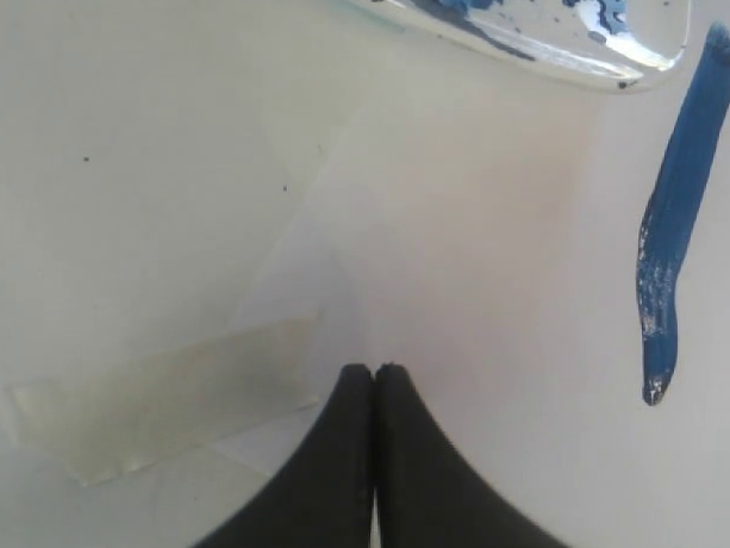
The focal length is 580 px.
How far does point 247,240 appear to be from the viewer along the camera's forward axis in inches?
4.49

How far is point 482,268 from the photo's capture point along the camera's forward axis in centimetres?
13.8

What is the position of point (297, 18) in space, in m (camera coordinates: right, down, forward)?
(-0.015, -0.055, 0.125)

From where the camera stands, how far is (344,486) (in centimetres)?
7.6

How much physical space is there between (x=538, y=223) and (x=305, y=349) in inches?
2.72

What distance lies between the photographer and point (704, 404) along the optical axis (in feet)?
0.539

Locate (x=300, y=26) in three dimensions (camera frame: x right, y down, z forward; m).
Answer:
(-0.014, -0.053, 0.125)

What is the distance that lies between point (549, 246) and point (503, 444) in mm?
50

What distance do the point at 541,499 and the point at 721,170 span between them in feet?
0.385

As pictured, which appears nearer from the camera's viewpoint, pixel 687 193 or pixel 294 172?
pixel 294 172

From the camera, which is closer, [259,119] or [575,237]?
[259,119]

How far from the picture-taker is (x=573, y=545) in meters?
0.139

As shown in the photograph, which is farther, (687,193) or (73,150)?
(687,193)

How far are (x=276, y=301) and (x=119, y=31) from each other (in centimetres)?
5.8

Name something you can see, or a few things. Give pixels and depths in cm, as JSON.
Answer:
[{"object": "blue stroke", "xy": [677, 220], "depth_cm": 17.0}]

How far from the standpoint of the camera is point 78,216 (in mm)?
102

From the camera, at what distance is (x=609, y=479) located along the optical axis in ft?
0.480

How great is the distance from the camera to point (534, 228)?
14.6 centimetres
